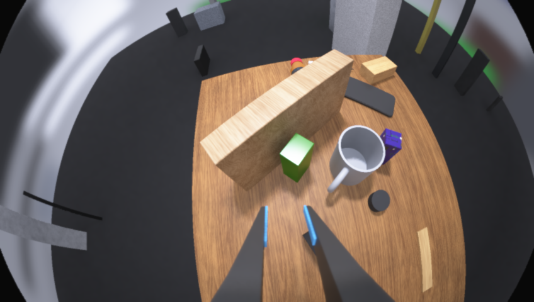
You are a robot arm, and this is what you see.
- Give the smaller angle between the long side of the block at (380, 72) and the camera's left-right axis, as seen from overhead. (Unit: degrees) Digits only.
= 25
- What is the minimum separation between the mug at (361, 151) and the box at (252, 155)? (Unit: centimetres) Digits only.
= 5.2
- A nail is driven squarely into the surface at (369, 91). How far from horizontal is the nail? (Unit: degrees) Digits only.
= 90
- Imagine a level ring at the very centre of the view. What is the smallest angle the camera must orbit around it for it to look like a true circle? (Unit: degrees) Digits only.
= 26
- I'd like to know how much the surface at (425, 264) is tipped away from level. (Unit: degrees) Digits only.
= 1
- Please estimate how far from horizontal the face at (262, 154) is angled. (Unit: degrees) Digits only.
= 90
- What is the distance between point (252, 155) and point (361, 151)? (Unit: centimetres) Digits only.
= 20.3
